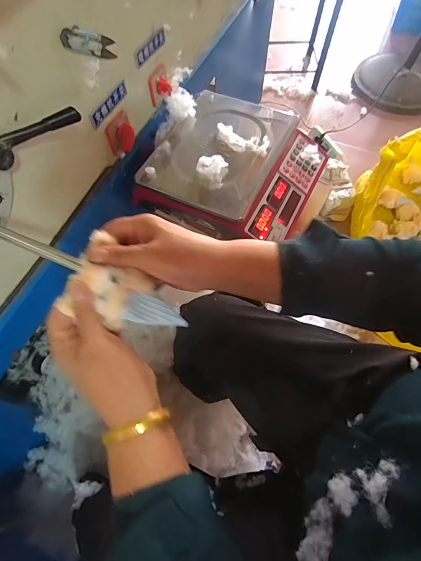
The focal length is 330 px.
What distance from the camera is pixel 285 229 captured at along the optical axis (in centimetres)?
63.8

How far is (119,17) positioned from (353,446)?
0.641 metres

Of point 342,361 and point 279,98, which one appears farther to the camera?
point 279,98

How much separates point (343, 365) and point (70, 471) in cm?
58.7

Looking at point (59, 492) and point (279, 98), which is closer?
point (59, 492)

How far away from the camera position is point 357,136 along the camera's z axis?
55.99 inches

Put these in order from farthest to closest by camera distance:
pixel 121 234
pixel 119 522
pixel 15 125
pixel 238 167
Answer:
pixel 238 167 → pixel 15 125 → pixel 121 234 → pixel 119 522

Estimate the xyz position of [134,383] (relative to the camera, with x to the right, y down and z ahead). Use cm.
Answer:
(-6.2, 8.4, 26.8)

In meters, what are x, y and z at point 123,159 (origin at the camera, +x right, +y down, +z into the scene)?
(-0.166, -0.231, 0.628)

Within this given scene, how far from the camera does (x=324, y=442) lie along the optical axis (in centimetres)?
32.5

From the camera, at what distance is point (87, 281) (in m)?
0.288

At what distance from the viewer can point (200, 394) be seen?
0.572 metres

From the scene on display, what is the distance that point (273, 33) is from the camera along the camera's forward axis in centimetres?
191.8

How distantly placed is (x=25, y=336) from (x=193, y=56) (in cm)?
68.4

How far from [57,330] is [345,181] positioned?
1180 millimetres

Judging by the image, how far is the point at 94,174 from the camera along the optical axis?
1.933 ft

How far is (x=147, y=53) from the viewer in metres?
0.598

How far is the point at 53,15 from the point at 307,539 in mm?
611

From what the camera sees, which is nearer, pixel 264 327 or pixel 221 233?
pixel 264 327

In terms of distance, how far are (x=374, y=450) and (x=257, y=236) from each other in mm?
433

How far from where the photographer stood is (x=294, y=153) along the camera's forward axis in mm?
683

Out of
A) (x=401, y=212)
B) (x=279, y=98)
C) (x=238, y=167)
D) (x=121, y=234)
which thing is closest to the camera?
(x=121, y=234)

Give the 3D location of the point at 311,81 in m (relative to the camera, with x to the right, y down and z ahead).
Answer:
(0.468, -0.920, 1.522)
